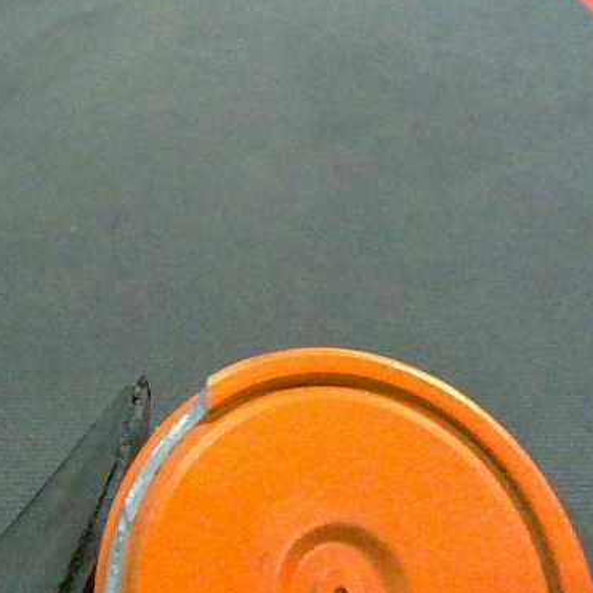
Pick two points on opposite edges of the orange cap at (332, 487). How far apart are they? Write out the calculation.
Actual span ≈ 4.4 cm
Opposite edges: (121, 487), (550, 487)
Span in pixels = 550 − 121 = 429 px
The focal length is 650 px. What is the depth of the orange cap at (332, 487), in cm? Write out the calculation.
Depth = focal length × actual span / span in pixels = 650 × 4.4 / 429 = 6.7 cm
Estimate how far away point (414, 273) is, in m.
0.359
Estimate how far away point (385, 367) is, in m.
0.068
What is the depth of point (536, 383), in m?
0.307
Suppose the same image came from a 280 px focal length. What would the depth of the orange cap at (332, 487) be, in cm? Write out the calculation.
Depth = focal length × actual span / span in pixels = 280 × 4.4 / 429 = 2.9 cm
